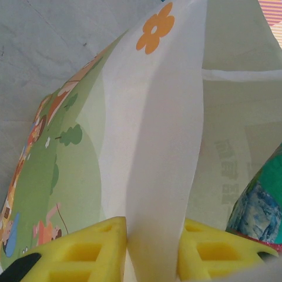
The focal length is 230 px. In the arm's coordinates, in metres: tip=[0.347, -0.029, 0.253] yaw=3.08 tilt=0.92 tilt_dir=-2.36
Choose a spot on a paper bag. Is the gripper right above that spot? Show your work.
Paper bag: at (161, 146)
Where the gripper would land: (13, 200)
Offset right in the picture ≈ -0.004 m
Offset up in the picture ≈ 0.032 m
Picture right, in the arm's axes = (cos(yaw), sin(yaw)) = (cos(3.08), sin(3.08)) = (-0.998, 0.062)
Picture up, in the arm's axes = (-sin(yaw), cos(yaw)) = (-0.062, -0.998)
Move = offset right * picture right + offset up * picture up = -0.004 * (-0.998, 0.062) + 0.032 * (-0.062, -0.998) = (0.002, -0.032) m
Target = tip + move = (0.347, -0.029) + (0.002, -0.032) = (0.349, -0.061) m
Distance to move = sqrt(0.002^2 + (-0.032)^2) = 0.032 m
Lined up (within 0.02 m)? 0.032 >= 0.02, so no
